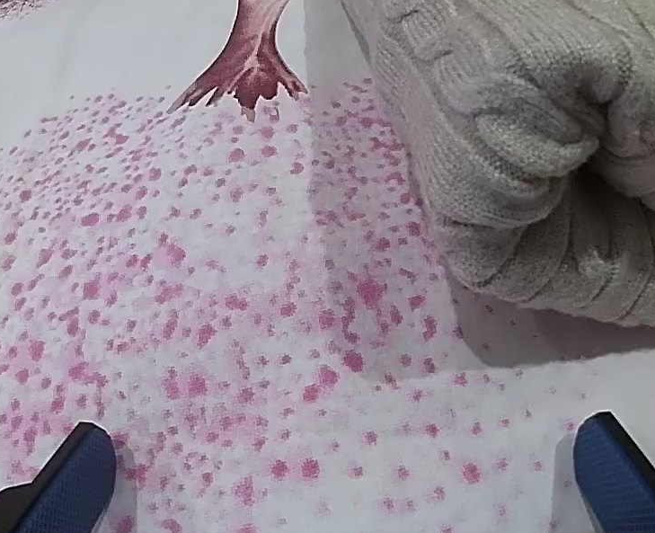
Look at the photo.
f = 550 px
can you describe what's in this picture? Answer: a folded or bunched-up beige knit item rests on white fabric printed with pink speckles and part of a tree trunk, with two blue and black gripper fingers at the bottom corners.
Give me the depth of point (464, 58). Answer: ~8.0 cm
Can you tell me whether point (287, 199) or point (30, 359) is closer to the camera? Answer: Point (30, 359)
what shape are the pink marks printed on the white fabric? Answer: small, roughly round spots
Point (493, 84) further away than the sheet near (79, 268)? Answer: No
